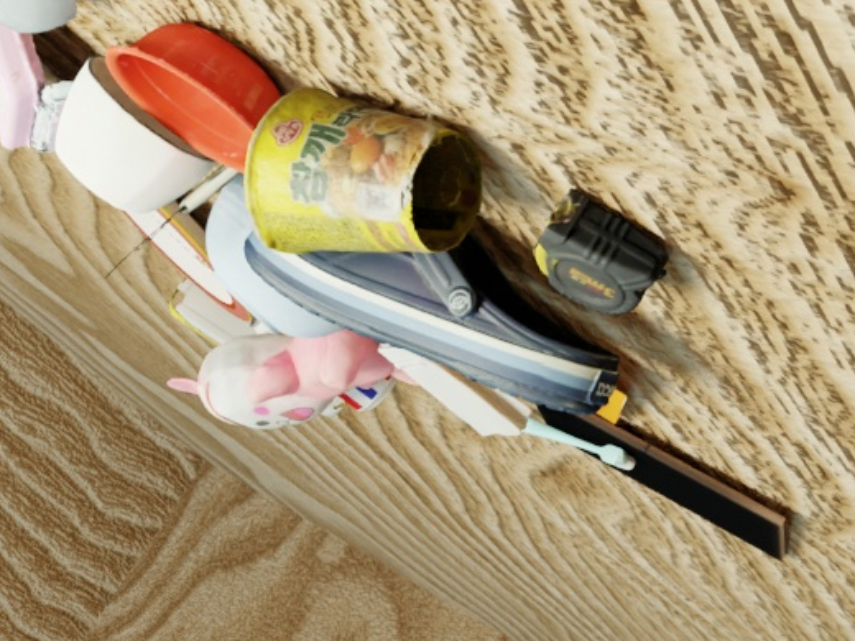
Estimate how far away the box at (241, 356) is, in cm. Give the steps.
Edges: (181, 283), (299, 423)
Real size ≈ 18.8 cm
Size in the image = sqrt((299 - 181)^2 + (423 - 283)^2) = 183 px
Focal length ≈ 1510 px
Depth = focal length * real size / size in the image = 1510 * 18.8 / 183 = 155.1 cm
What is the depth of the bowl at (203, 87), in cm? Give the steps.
Edges: (106, 52), (245, 161)
Real size ≈ 11.2 cm
Size in the image = sqrt((245 - 106)^2 + (161 - 52)^2) = 177 px
Depth = focal length * real size / size in the image = 1510 * 11.2 / 177 = 95.5 cm
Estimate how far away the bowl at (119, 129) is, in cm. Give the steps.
Edges: (70, 83), (186, 194)
Real size ≈ 11.2 cm
Size in the image = sqrt((186 - 70)^2 + (194 - 83)^2) = 161 px
Depth = focal length * real size / size in the image = 1510 * 11.2 / 161 = 105.0 cm
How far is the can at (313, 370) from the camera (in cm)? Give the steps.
Edges: (252, 400), (378, 344)
Real size ≈ 12.4 cm
Size in the image = sqrt((378 - 252)^2 + (400 - 344)^2) = 138 px
Depth = focal length * real size / size in the image = 1510 * 12.4 / 138 = 135.7 cm
